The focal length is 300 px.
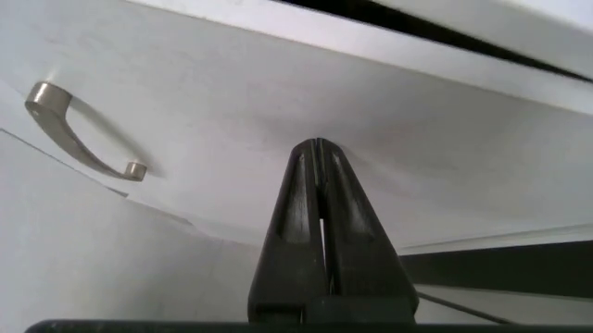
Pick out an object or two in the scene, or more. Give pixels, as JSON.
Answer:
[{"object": "handle", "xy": [66, 138]}]

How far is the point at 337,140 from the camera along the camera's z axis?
0.164m

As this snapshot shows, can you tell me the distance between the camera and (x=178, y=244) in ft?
2.637

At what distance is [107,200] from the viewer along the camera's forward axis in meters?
0.825
